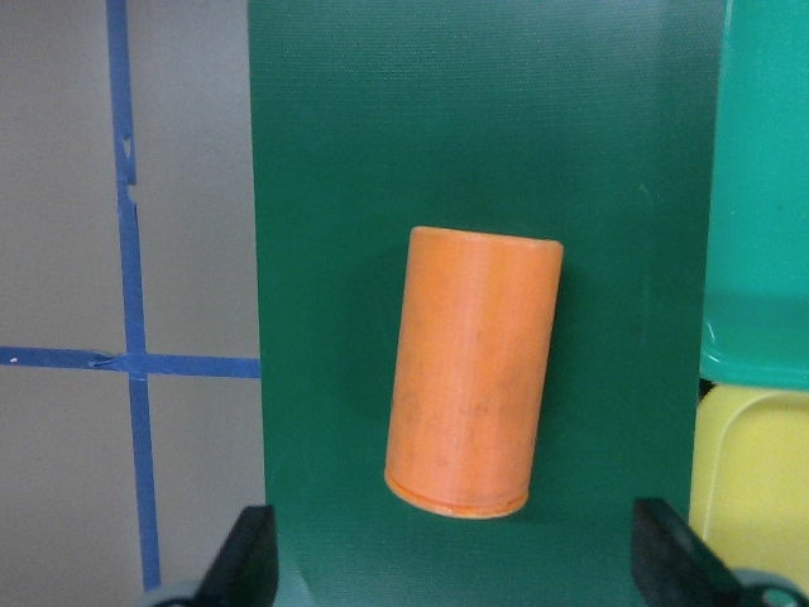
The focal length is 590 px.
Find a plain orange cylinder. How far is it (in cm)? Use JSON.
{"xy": [478, 304], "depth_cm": 16.4}
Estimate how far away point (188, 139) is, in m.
0.27
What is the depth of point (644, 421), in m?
0.20
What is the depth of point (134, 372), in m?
0.29
